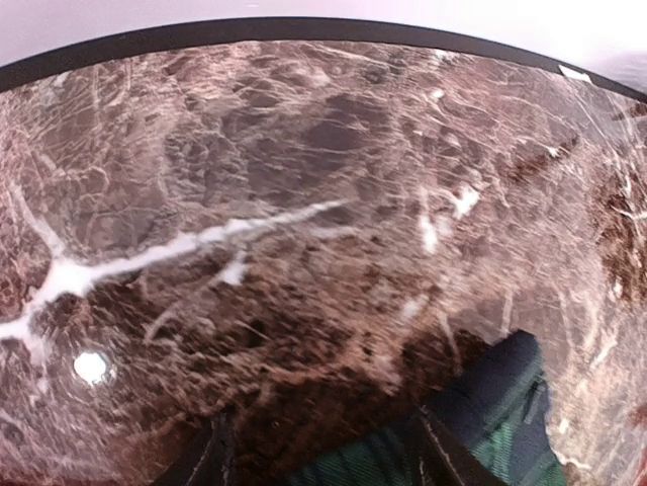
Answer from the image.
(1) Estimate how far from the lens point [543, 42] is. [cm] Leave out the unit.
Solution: 21.1
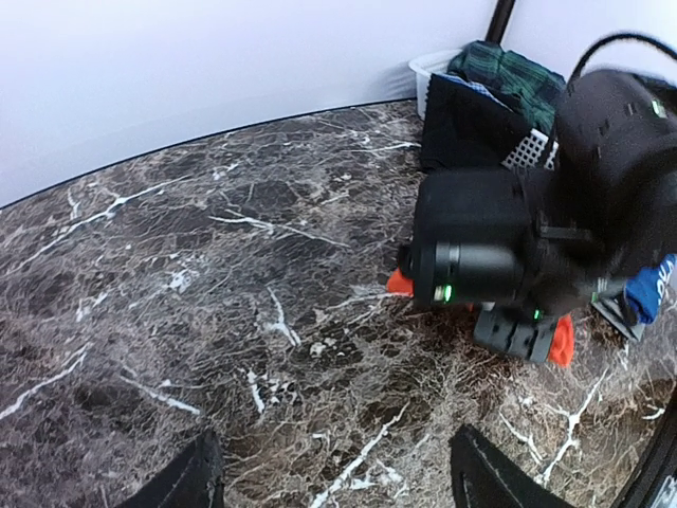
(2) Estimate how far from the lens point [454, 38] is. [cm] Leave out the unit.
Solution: 64.7
